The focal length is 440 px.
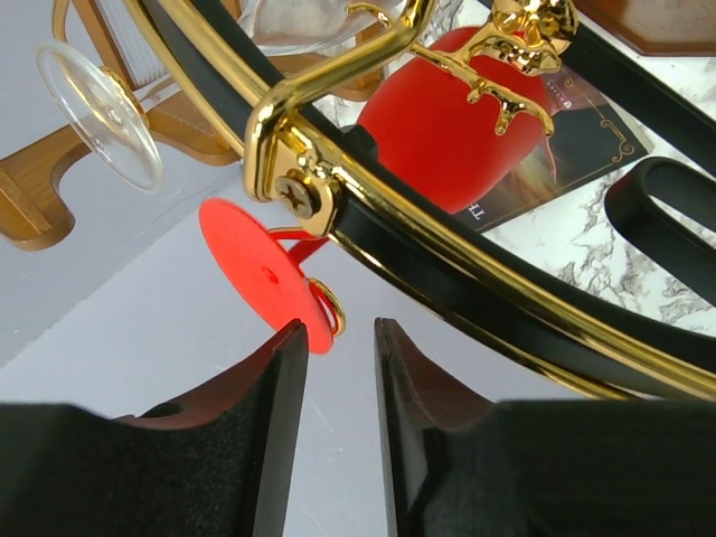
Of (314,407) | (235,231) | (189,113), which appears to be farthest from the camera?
(314,407)

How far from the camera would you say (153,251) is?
0.622 m

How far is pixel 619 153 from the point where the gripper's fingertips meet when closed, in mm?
276

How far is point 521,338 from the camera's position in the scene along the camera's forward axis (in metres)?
0.069

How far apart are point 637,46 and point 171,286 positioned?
542mm

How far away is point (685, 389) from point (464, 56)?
3.14 inches

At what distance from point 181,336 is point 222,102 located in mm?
495

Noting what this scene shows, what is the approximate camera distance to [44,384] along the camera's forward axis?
1.635ft

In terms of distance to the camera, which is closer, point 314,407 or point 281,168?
point 281,168

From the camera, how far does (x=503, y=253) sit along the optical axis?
6.6 cm

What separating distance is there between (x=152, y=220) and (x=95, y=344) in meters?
0.188

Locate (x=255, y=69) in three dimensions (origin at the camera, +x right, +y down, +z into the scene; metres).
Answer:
(-0.016, -0.031, 0.067)

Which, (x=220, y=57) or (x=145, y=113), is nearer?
(x=220, y=57)

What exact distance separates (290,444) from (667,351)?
0.289ft

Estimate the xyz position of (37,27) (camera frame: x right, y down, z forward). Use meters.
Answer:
(-0.324, -0.246, 0.433)

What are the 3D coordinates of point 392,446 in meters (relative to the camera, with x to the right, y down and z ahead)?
(0.007, 0.040, 0.101)

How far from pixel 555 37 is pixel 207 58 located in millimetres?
88

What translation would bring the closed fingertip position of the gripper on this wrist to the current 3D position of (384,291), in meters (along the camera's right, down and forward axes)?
(0.034, 0.002, 0.376)

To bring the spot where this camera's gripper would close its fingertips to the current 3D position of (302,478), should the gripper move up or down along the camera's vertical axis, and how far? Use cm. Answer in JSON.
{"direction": "down", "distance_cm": 16.7}

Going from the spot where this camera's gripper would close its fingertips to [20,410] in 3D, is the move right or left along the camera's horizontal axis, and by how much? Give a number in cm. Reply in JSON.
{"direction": "left", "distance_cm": 2.0}

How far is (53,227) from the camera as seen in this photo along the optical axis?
0.962ft

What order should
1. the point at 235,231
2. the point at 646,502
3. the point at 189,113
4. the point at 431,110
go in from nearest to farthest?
the point at 646,502, the point at 235,231, the point at 431,110, the point at 189,113

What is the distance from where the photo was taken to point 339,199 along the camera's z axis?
6.5 centimetres

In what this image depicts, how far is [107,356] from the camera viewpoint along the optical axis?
0.512 metres

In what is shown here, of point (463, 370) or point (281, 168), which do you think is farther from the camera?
point (463, 370)

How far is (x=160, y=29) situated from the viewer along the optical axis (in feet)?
0.253

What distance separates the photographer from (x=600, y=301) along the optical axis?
0.222ft
